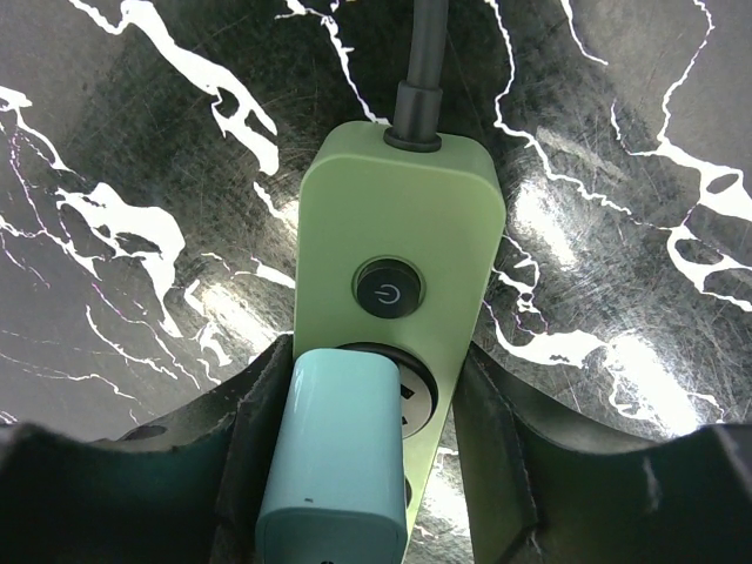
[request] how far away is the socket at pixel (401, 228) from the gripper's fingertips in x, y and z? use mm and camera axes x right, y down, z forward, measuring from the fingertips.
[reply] [6, -32, -48]
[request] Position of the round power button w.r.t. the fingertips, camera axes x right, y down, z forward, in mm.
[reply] [4, -19, -42]
